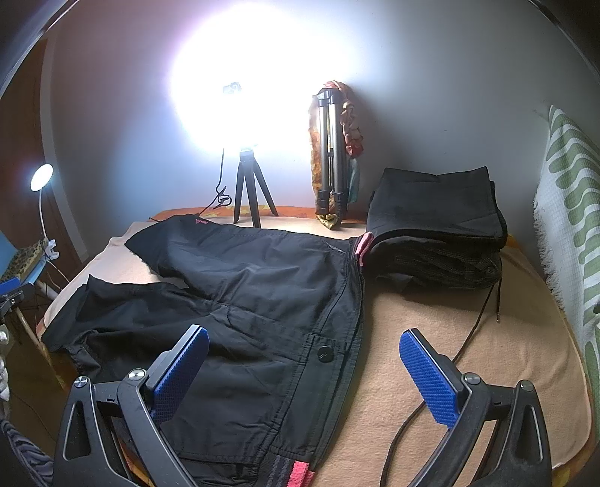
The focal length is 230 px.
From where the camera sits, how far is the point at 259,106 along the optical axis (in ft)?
1.544

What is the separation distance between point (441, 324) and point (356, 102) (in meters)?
0.483

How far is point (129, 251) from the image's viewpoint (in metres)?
0.507

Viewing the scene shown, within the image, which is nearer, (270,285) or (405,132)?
(270,285)

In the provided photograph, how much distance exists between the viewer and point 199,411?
18.1cm

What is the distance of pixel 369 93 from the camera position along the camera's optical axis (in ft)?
1.369

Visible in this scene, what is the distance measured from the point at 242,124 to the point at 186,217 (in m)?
0.293

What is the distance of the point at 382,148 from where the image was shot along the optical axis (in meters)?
0.490

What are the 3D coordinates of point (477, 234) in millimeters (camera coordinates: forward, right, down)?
(229, 224, -26)

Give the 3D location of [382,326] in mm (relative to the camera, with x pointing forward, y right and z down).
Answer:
(275, 105, 91)

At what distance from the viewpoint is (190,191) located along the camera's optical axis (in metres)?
0.660

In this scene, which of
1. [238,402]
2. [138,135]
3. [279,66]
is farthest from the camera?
[138,135]

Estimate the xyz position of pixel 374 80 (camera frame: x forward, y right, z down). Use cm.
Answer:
(39.4, 16.8, -39.5)

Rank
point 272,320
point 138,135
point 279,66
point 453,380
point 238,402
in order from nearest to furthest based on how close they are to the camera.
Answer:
point 453,380 < point 238,402 < point 272,320 < point 279,66 < point 138,135

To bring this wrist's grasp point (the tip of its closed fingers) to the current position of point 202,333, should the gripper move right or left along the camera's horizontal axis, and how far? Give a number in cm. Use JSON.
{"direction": "left", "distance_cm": 4.8}

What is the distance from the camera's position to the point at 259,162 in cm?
57.5

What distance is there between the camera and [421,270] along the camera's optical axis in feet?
0.962

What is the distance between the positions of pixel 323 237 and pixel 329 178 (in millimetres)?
158

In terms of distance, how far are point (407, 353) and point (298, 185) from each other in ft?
1.806

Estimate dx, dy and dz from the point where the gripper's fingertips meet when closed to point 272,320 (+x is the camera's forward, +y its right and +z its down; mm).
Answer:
(156, -36, 47)

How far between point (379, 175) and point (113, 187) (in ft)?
3.373

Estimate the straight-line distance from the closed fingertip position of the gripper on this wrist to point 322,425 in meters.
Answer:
0.128

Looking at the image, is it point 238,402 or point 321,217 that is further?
point 321,217

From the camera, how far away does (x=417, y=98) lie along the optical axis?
0.390m

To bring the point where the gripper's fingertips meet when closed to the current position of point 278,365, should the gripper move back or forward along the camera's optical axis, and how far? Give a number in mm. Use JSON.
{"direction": "forward", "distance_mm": 101}

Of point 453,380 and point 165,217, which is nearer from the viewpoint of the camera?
point 453,380

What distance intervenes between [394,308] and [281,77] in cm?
54.1
